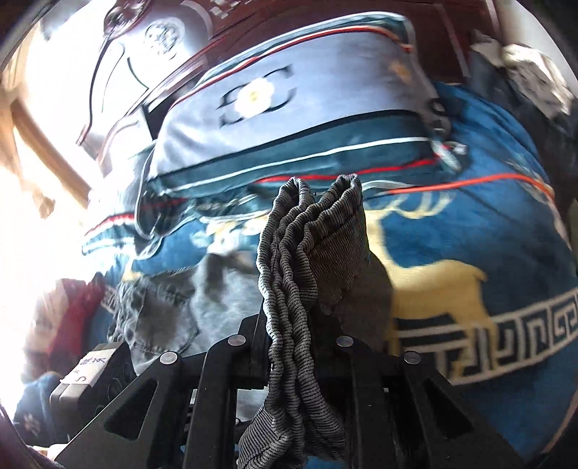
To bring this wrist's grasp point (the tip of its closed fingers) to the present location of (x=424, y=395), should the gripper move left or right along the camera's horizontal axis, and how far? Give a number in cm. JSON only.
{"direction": "right", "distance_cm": 4.1}

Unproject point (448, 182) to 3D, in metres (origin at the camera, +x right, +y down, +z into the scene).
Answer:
(0.211, -0.077, 0.228)

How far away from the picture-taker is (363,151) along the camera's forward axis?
277 millimetres

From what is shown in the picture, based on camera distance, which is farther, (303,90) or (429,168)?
(303,90)

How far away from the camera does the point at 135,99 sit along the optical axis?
66.8 centimetres

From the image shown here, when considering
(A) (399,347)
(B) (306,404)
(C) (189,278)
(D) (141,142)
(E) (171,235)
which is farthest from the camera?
(D) (141,142)

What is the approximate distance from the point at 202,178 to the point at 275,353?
439 mm

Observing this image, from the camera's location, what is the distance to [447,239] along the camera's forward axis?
20.0 centimetres

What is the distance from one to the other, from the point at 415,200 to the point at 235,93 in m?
0.391

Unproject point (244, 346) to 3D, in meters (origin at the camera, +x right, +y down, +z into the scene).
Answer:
(-0.016, 0.039, 0.075)

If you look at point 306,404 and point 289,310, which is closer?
point 306,404

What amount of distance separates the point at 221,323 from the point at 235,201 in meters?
0.231

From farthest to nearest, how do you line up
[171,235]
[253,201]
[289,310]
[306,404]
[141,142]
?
[141,142] > [171,235] > [253,201] > [289,310] > [306,404]

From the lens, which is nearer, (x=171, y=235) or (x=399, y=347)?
(x=399, y=347)

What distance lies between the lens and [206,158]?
1.386 ft

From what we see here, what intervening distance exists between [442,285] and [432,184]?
0.135 m

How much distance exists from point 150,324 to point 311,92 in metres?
0.455

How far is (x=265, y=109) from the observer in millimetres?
346

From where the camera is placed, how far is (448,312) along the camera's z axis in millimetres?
167

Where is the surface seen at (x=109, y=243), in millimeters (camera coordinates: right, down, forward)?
(-604, 9, 583)

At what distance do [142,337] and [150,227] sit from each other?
0.295 m

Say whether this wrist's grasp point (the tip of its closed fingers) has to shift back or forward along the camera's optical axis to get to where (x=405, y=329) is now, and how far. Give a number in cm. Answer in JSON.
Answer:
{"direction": "forward", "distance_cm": 5.4}

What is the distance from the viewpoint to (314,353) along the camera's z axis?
0.073 meters

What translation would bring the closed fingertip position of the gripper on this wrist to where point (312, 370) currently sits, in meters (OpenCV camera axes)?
(0.008, 0.008, -0.062)

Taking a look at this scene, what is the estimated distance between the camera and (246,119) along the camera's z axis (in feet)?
1.208

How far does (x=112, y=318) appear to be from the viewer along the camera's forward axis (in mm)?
394

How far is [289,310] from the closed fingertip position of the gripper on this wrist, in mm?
46
